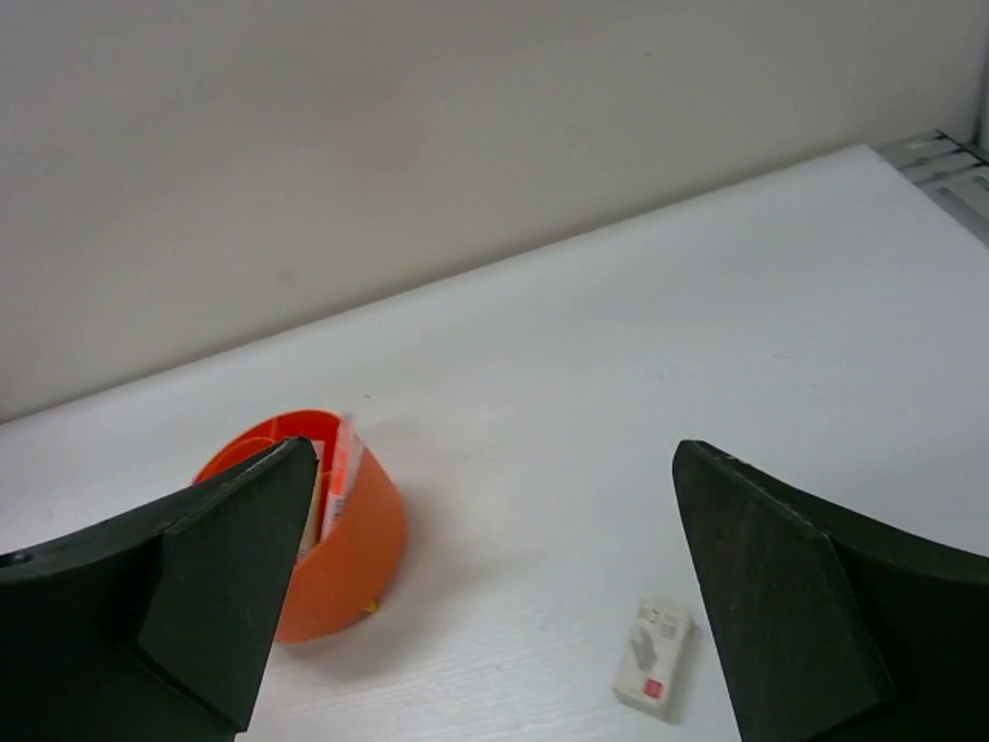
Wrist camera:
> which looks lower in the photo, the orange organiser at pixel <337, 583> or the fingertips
The orange organiser at pixel <337, 583>
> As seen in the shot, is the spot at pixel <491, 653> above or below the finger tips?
Below
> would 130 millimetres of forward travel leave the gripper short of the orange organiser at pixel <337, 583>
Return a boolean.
False
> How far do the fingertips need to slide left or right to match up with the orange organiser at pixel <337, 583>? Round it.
0.09 metres to the left
